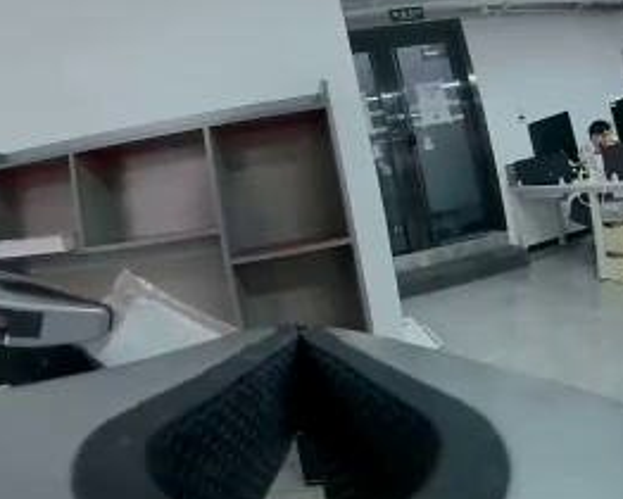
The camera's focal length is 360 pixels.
Input: Do you think the point at (350, 219) or the packet at (150, 321) is closer to the camera?
Output: The packet at (150, 321)
Input: Do you think the point at (464, 165) or the point at (215, 34) is closer to the camera?
Output: The point at (215, 34)
Input: Do you think the point at (272, 317) or the point at (605, 74) is closer to the camera?
Output: The point at (272, 317)
Input: What's the depth to the point at (583, 139)?
Output: 3.49 m
